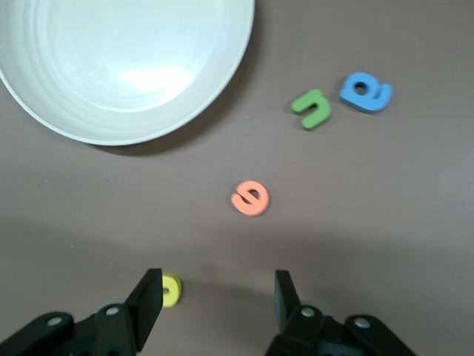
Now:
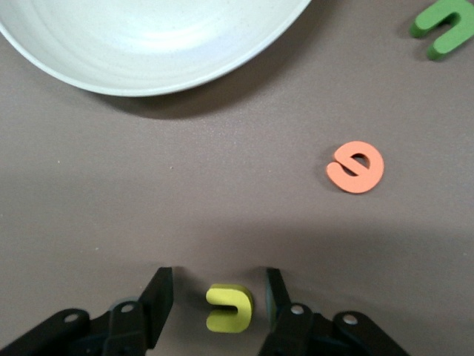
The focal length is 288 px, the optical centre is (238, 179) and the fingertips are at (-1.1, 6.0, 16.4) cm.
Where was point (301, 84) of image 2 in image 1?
[220, 138]
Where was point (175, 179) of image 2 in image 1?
[131, 198]
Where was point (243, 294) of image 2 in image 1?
[173, 280]
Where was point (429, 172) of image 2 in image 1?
[298, 203]
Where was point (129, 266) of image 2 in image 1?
[97, 259]
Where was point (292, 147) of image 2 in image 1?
[211, 181]
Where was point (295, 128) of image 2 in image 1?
[214, 169]
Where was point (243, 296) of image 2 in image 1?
[173, 281]
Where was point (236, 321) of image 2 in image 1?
[169, 298]
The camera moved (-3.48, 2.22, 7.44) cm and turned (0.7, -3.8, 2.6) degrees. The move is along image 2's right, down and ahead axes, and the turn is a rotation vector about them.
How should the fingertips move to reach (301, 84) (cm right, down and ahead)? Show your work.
Match in image 1: (220, 138)
Lens distortion: small
Without the rotation = (220, 138) rotated by (-0.7, 3.8, -2.6) degrees = (237, 142)
Parallax in x = 237 - 301 = -64 px
Pixels from centre = 237 - 238 = -1 px
Depth = (focal length * move right - pixels from centre * move ahead) / parallax = (288 * (-3.48) - (-1) * 7.44) / (-64) = (-1002.24 - (-7.44)) / (-64) = -994.8 / (-64) = 15.5 cm
Right of the camera = (x - centre x) * depth / focal length = (301 - 238) * 15.5 / 288 = 3.4 cm
Down from the camera = (y - centre y) * depth / focal length = (84 - 179) * 15.5 / 288 = -5.1 cm
From the fingertips = (right, down, depth) - fingertips = (3.4, -5.1, 15.5) - (-1.1, 6.0, 16.4) = (4.5, -11.1, -0.9) cm
Would the fingertips close on that exact spot? no
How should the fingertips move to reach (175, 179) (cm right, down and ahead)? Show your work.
Match in image 1: (131, 198)
Lens distortion: small
Without the rotation = (131, 198) rotated by (-0.7, 3.8, -2.6) degrees = (153, 205)
Parallax in y = 205 - 179 = 26 px
Pixels from centre = 205 - 179 = 26 px
Depth = (focal length * move down - pixels from centre * move ahead) / parallax = (288 * 2.22 - 26 * 7.44) / 26 = (639.36 - 193.44) / 26 = 445.92 / 26 = 17.2 cm
Right of the camera = (x - centre x) * depth / focal length = (175 - 238) * 17.2 / 288 = -3.8 cm
Down from the camera = (y - centre y) * depth / focal length = (179 - 179) * 17.2 / 288 = 0.0 cm
From the fingertips = (right, down, depth) - fingertips = (-3.8, 0.0, 17.2) - (-1.1, 6.0, 16.4) = (-2.7, -6.0, 0.8) cm
Would the fingertips close on that exact spot? no
